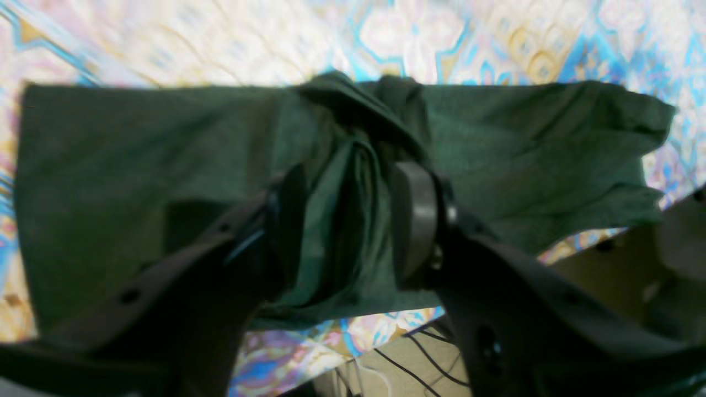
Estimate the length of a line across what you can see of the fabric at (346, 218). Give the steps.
Actual span ≈ 15.3 cm
Opposite edges: (340, 73), (351, 316)
Span in pixels = √((351 − 340)² + (316 − 73)²) = 243 px
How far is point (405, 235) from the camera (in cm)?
9.6
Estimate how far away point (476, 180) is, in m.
0.224
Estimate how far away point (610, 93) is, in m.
0.267
